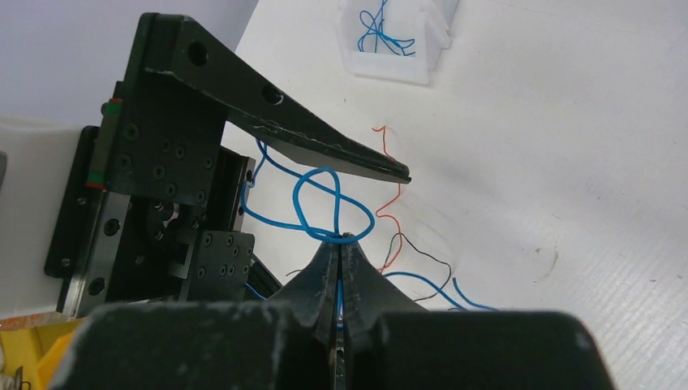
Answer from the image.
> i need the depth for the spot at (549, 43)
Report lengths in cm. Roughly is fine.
35 cm.
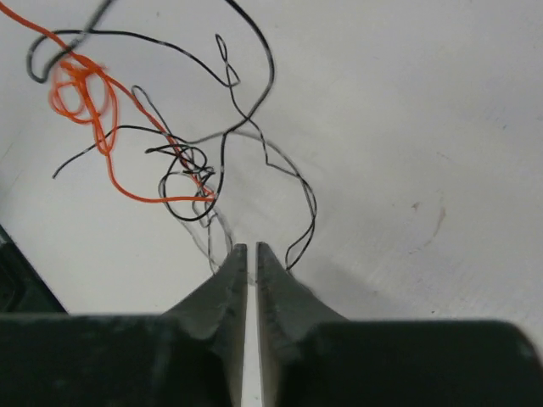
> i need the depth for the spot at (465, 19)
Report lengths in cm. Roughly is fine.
25 cm.
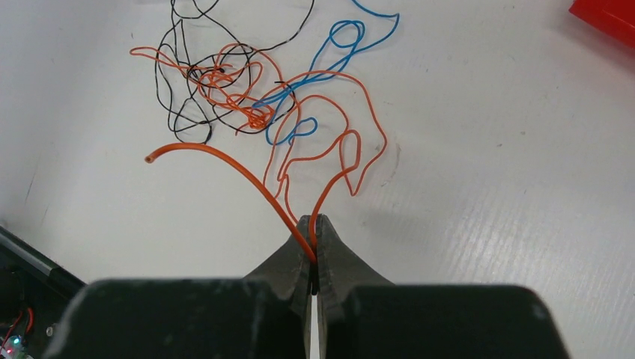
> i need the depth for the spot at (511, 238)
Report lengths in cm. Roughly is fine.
22 cm.
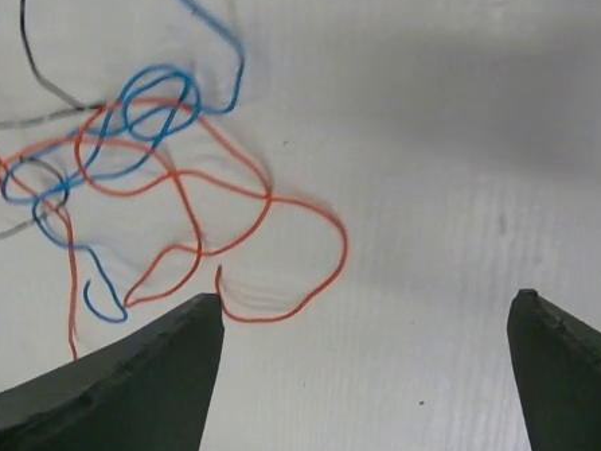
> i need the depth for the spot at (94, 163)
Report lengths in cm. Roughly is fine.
27 cm.
